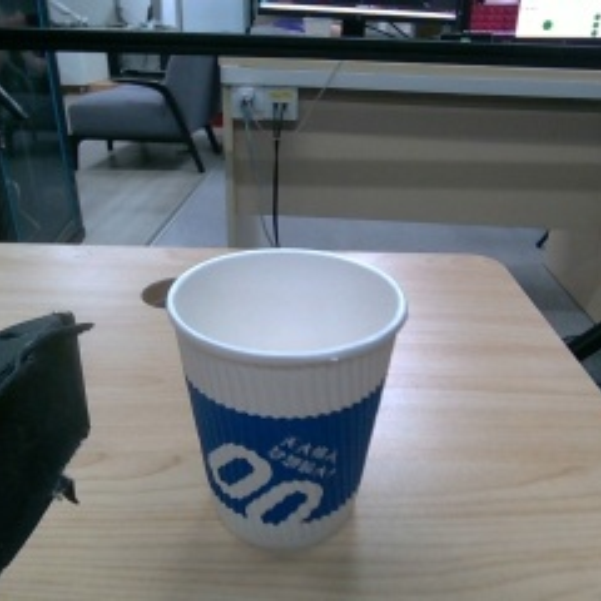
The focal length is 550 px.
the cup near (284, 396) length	108 millimetres
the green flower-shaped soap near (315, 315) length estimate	no green flower-shaped soap in view
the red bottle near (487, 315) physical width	not in frame
